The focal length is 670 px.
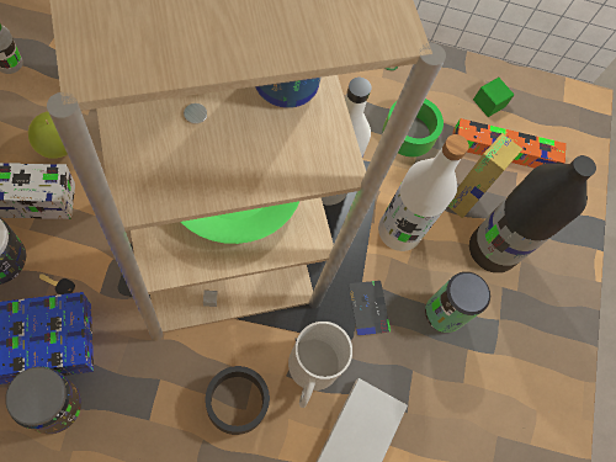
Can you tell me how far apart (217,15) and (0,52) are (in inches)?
31.70

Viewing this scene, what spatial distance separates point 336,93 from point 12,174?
0.58 metres

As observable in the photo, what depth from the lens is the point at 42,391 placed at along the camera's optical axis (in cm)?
87.4

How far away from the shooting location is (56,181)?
1.02 metres

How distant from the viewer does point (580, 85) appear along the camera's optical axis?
1296mm

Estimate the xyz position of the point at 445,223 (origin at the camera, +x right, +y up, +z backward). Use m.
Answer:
(0.236, 0.013, -1.153)

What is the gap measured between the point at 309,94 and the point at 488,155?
0.42m

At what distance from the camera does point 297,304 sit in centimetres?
105.8

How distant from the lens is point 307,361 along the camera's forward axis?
1034 millimetres

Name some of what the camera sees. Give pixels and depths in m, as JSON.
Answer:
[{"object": "can", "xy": [457, 302], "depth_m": 0.973}, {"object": "box", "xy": [28, 190], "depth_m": 1.011}, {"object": "card", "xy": [368, 308], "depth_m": 1.078}]

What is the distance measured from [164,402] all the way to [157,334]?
0.333 feet

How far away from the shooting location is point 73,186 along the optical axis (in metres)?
1.08

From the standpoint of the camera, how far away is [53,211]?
1.04 meters

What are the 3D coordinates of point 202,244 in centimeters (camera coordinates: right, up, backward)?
(-13.4, -1.7, -84.9)

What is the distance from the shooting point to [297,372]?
970 mm
